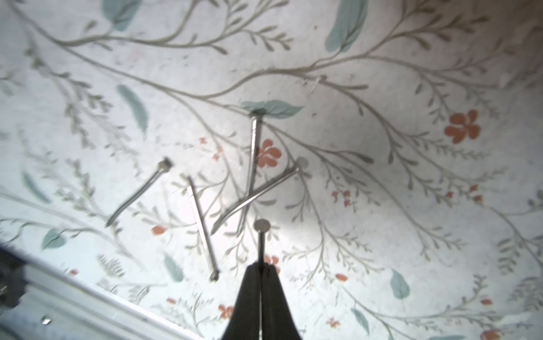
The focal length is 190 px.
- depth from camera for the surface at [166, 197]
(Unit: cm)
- approximately 11.9 cm
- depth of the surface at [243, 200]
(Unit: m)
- approximately 0.112 m
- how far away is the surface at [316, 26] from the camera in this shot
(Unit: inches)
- approximately 3.0 in
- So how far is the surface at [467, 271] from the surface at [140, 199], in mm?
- approximately 201 mm
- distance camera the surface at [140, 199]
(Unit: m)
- approximately 0.122 m
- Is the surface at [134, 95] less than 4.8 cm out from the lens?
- no
